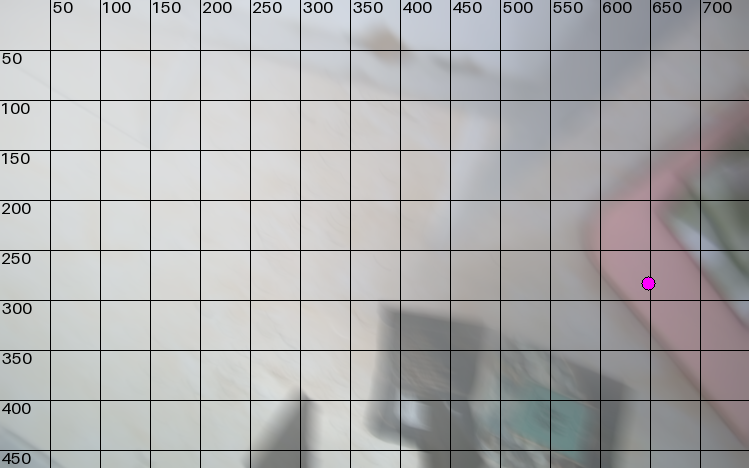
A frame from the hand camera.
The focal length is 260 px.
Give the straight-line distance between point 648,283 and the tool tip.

21.5 cm

